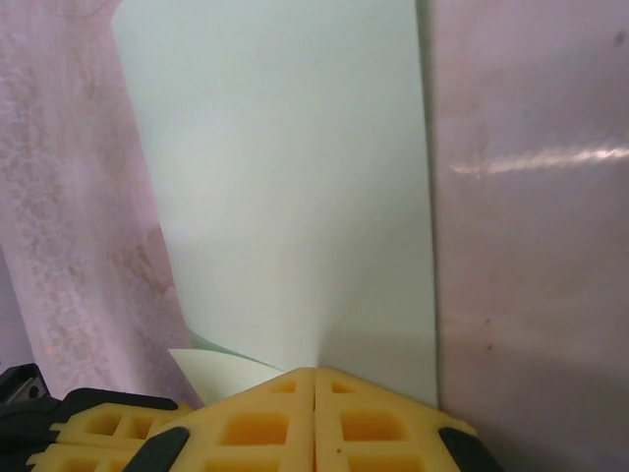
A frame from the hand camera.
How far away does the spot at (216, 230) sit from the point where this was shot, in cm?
11.3 cm
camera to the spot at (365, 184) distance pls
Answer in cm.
7.2 cm
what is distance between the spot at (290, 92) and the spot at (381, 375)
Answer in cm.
6.2 cm
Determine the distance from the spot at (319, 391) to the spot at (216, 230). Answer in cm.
5.7 cm
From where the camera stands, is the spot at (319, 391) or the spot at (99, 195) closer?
the spot at (319, 391)
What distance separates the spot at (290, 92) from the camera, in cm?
8.1 cm
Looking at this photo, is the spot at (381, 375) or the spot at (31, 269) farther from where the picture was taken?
the spot at (31, 269)
